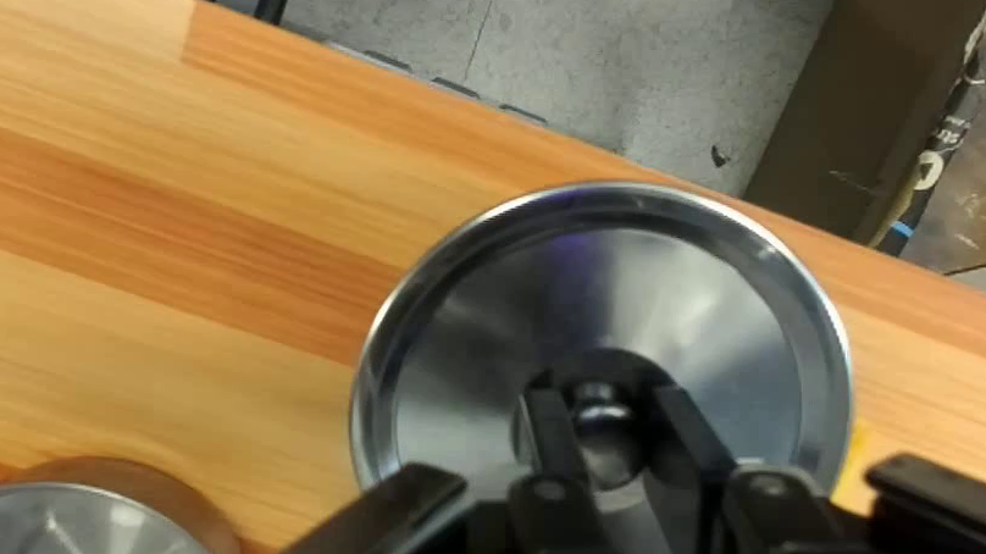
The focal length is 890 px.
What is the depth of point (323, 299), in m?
0.237
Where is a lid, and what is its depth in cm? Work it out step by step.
Pixel: (631, 269)
Edge pixels: (370, 334), (845, 336)
Size in the image = √((845 − 370)² + (336 − 334)²) = 475 px
Physical size ≈ 9.3 cm
Depth = focal length × physical size / size in the image = 890 × 9.3 / 475 = 17.4 cm
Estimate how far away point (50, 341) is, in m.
0.240
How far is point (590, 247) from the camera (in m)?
0.171
